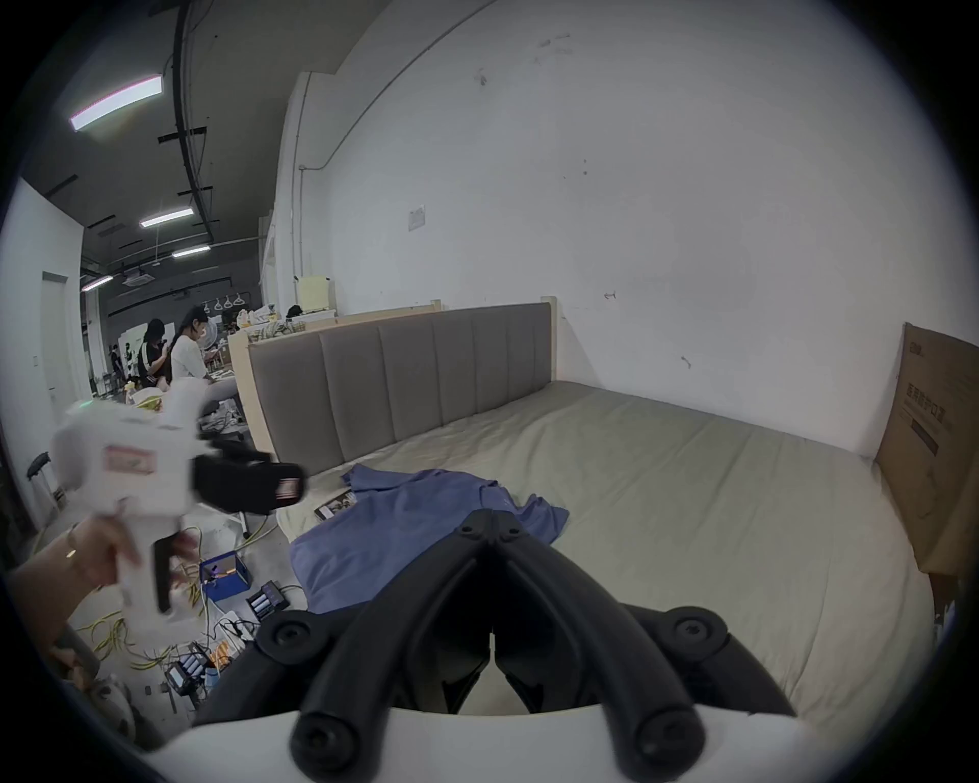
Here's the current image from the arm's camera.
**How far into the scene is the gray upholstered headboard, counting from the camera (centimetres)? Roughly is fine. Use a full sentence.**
The distance between the lens and the gray upholstered headboard is 64 cm.

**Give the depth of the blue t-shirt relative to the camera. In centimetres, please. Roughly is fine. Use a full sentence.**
By my estimate, the blue t-shirt is 39 cm from the camera.

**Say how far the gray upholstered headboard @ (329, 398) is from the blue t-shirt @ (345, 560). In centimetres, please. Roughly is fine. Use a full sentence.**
The Euclidean distance from the gray upholstered headboard @ (329, 398) to the blue t-shirt @ (345, 560) measures 39 cm.

